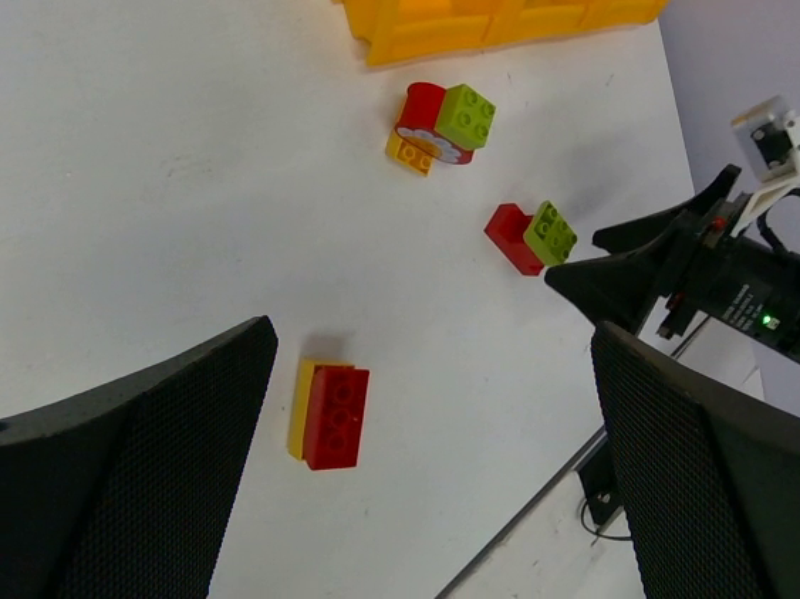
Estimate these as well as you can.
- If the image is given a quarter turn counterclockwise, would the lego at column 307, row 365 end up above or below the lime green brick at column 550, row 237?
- Below
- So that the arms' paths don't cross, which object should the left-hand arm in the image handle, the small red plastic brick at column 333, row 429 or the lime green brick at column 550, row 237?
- The small red plastic brick
